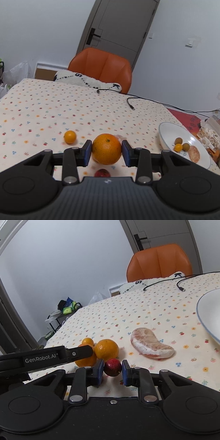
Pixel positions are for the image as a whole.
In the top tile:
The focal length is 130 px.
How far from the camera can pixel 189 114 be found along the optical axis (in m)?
0.872

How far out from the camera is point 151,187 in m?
0.053

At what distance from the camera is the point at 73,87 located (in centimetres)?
47.1

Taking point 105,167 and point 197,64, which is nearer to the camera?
point 105,167

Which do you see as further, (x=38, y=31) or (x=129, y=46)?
(x=129, y=46)

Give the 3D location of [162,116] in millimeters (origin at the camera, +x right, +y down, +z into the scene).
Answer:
(233, 27, 529)

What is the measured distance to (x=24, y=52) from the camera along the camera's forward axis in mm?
1216

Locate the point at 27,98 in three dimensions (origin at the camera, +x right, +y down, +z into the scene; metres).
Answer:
(-0.229, -0.034, 0.297)

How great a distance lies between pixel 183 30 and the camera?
1004mm

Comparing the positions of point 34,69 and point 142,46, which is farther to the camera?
point 142,46

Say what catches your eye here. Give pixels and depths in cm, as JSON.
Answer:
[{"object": "cloth", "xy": [44, 108], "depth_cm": 28.9}, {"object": "orange chair", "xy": [103, 67], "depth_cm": 93.0}, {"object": "big orange", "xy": [106, 149], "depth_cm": 14.2}]

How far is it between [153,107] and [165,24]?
138.8 centimetres

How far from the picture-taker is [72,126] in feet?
0.899

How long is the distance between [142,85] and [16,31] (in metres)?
1.830

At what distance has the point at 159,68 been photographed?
53.20 inches

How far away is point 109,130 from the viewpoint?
310 mm

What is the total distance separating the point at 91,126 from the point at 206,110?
38.03 inches

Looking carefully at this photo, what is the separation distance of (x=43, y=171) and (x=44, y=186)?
14mm
